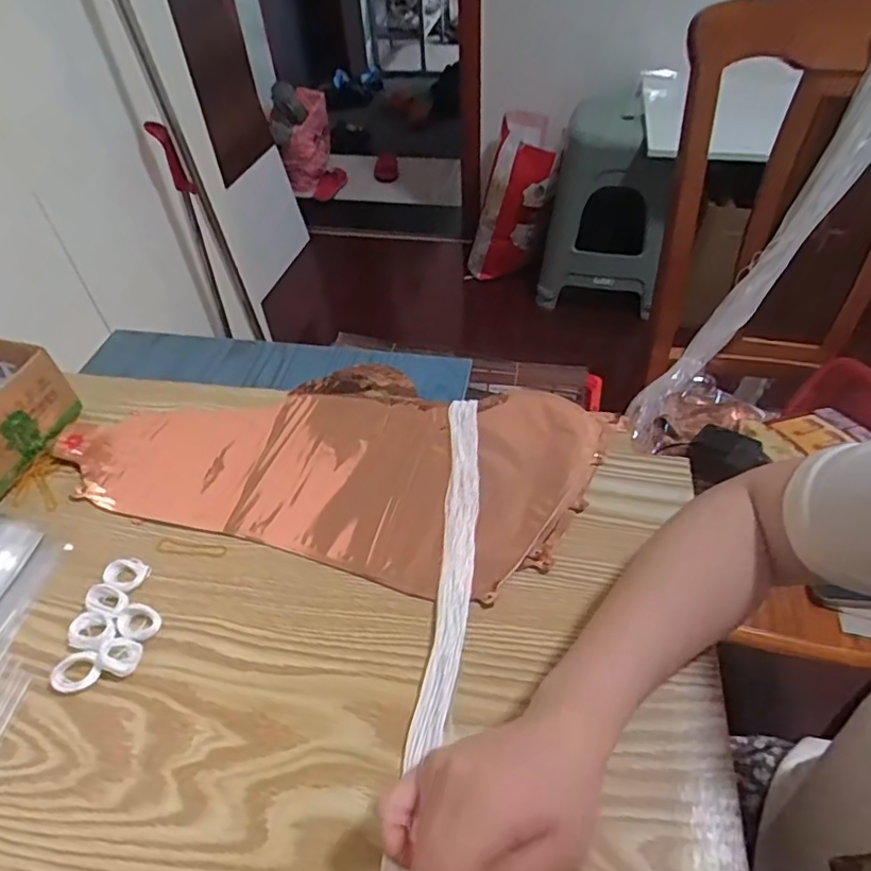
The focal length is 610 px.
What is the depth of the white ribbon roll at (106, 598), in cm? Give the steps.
Opposite edges: (86, 594), (127, 605)
Physical size ≈ 2.9 cm
Size in the image = √((127 − 86)² + (605 − 594)²) = 42 px
Depth = focal length × physical size / size in the image = 610 × 2.9 / 42 = 42.1 cm
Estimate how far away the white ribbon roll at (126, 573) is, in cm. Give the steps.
Opposite edges: (102, 574), (149, 574)
Physical size ≈ 3.3 cm
Size in the image = 149 − 102 = 47 px
Depth = focal length × physical size / size in the image = 610 × 3.3 / 47 = 42.8 cm
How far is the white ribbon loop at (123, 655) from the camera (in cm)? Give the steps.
Opposite edges: (97, 655), (142, 655)
Physical size ≈ 2.9 cm
Size in the image = 142 − 97 = 45 px
Depth = focal length × physical size / size in the image = 610 × 2.9 / 45 = 39.3 cm
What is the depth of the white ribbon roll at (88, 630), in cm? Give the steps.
Opposite edges: (67, 630), (115, 630)
Physical size ≈ 3.2 cm
Size in the image = 115 − 67 = 48 px
Depth = focal length × physical size / size in the image = 610 × 3.2 / 48 = 40.7 cm
